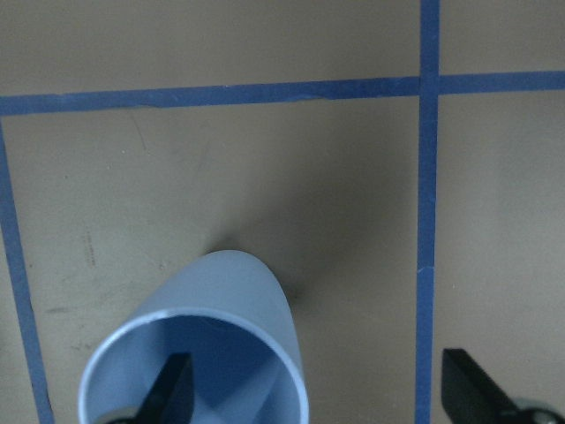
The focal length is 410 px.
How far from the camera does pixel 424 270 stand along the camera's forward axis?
236 millimetres

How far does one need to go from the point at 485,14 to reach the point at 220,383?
0.228 metres

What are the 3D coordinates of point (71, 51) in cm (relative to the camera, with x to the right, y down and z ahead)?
(-11.0, -8.3, 21.1)

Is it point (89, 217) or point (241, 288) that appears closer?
point (241, 288)

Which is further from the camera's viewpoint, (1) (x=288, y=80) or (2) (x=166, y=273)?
(2) (x=166, y=273)

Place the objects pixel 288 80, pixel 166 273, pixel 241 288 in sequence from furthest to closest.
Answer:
pixel 166 273 → pixel 288 80 → pixel 241 288

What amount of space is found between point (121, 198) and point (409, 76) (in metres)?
0.168

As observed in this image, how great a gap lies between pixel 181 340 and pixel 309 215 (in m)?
0.095

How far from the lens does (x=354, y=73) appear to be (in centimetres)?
21.3

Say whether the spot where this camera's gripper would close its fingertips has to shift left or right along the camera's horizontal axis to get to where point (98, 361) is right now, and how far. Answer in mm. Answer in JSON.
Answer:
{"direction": "left", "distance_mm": 74}

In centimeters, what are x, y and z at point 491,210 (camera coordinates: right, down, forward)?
(11.5, -0.1, 22.8)

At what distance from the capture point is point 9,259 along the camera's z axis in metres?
0.236

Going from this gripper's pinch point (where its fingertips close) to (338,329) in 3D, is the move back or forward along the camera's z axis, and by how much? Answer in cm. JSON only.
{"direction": "forward", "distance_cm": 8.4}

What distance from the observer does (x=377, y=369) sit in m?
0.249

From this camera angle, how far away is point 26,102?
0.217 m

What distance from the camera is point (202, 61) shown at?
0.695 ft

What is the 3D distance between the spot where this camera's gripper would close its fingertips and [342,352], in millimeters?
94

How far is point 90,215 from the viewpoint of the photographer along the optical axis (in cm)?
23.0

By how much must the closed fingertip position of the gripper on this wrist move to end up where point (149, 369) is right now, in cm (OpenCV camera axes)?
(-7.2, 1.3, 2.3)

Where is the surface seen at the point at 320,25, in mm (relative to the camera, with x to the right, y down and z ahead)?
(18, -95, 208)

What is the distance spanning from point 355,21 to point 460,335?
187mm

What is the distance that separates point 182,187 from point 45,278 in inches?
3.88

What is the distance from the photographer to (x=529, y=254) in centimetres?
23.3

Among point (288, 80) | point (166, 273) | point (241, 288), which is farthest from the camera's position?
point (166, 273)

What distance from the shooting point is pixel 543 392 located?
0.826 ft

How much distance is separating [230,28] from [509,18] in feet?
0.463

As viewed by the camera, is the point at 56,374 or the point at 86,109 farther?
the point at 56,374
